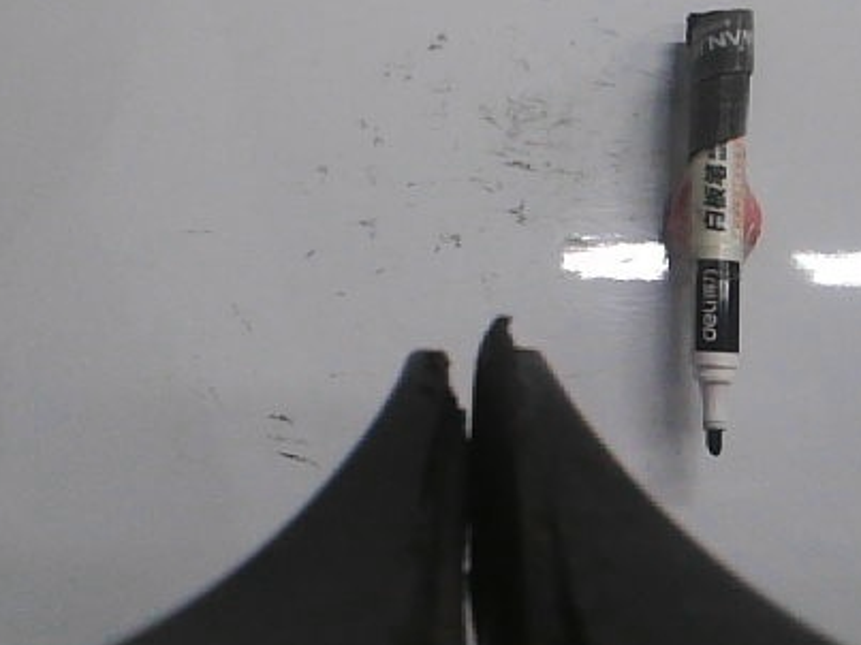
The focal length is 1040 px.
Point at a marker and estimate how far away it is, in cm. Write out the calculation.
Pixel: (718, 35)
Edges: (719, 11), (724, 428)
Apparent size = √((724 - 719)² + (428 - 11)²) = 417 px
Physical size ≈ 13.0 cm
Distance from the camera = focal length × physical size / apparent size = 1040 × 13.0 / 417 = 32.4 cm
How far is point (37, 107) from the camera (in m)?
0.352
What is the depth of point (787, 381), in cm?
34.7
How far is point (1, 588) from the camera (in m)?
0.334
